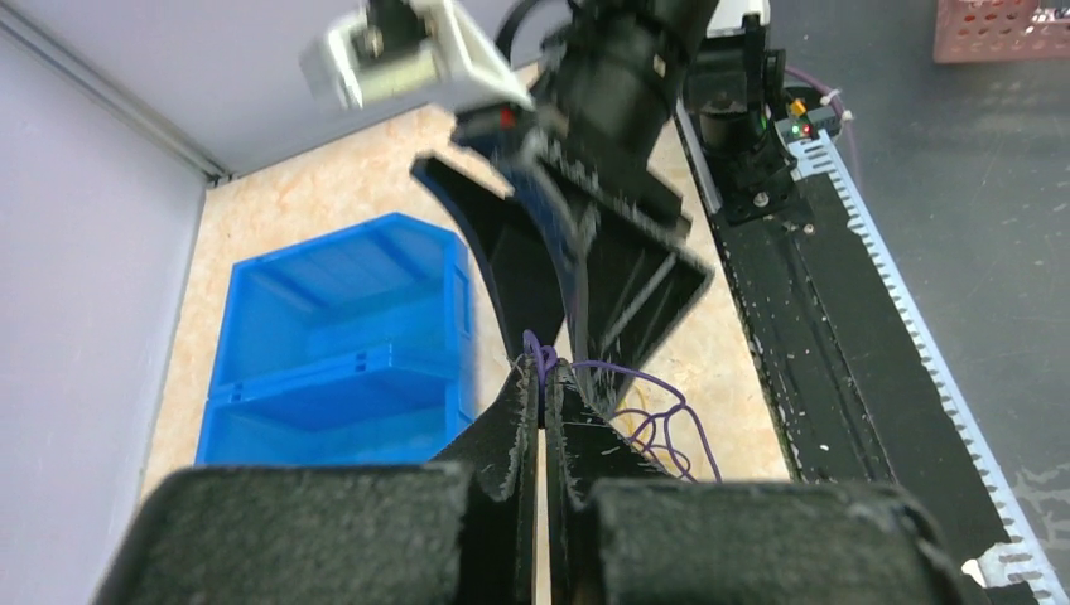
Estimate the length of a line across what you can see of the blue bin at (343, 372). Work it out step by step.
Physical size ≈ 25.3 cm
Edges: (220, 339), (472, 339)
Apparent size = 472 − 220 = 252 px
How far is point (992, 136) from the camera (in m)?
0.48
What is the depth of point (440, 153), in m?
0.71
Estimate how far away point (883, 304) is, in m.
0.45
